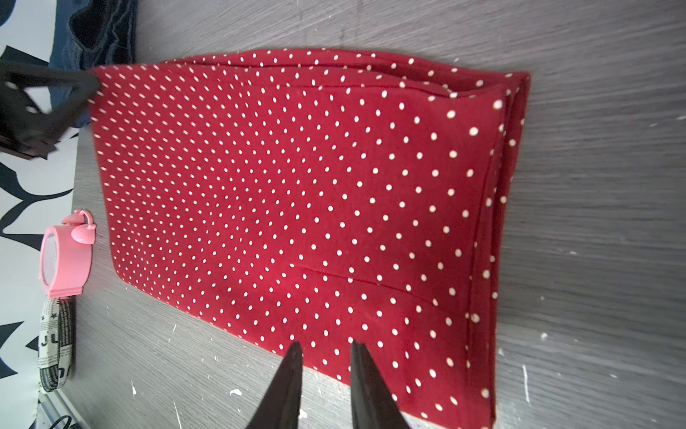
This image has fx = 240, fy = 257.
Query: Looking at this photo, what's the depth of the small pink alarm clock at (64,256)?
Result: Roughly 38.7 cm from the viewpoint.
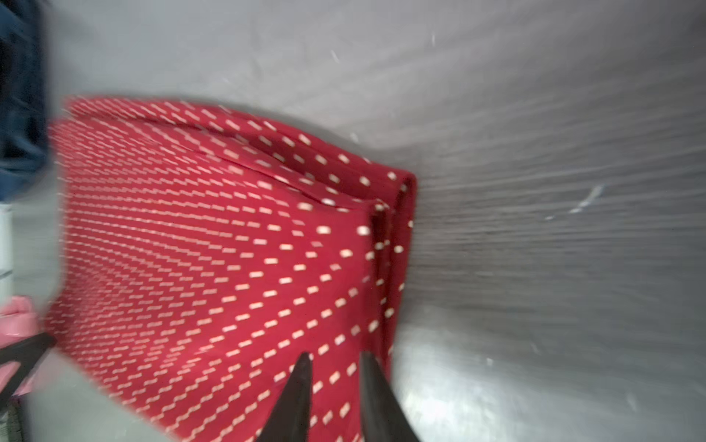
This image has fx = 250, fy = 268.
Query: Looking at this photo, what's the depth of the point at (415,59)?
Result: Roughly 12.0 cm from the viewpoint.
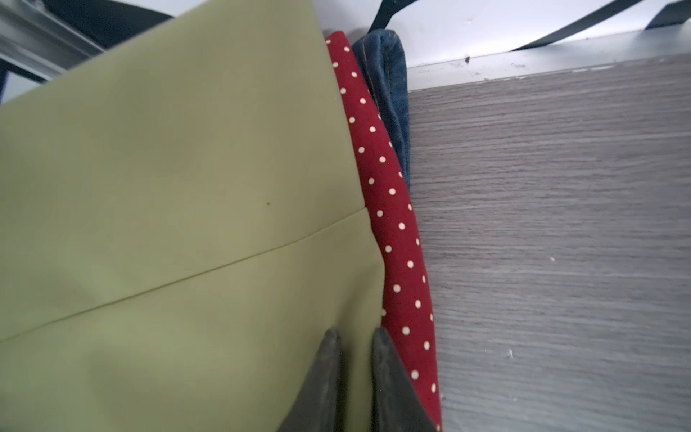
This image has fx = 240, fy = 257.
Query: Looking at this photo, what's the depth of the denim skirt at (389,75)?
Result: Roughly 15.2 cm from the viewpoint.
